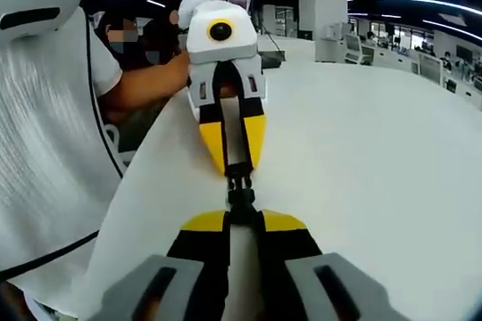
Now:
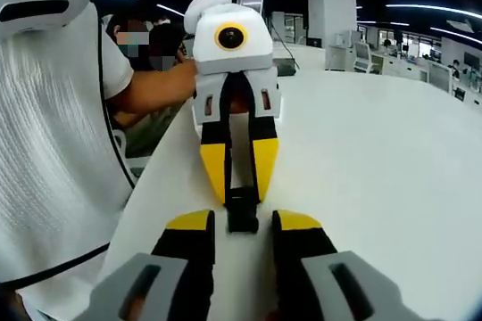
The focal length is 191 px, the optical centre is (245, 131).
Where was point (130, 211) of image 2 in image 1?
[124, 195]
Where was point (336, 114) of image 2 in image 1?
[321, 102]
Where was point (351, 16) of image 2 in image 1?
[342, 9]
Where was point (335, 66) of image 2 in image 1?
[325, 58]
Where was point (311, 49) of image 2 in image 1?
[301, 41]
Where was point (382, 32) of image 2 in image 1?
[374, 24]
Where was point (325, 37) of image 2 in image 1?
[315, 29]
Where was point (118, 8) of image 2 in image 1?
[108, 4]
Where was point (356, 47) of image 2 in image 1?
[347, 39]
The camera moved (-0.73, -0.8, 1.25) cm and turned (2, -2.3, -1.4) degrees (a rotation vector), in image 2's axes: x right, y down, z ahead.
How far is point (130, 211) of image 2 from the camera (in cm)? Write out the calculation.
Same point in image 1: (124, 195)
Lens distortion: too large to triangulate
Estimated depth ≈ 13.4 cm
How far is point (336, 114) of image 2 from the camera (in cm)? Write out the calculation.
Same point in image 1: (321, 102)
Lens distortion: too large to triangulate
Estimated depth ≈ 29.3 cm
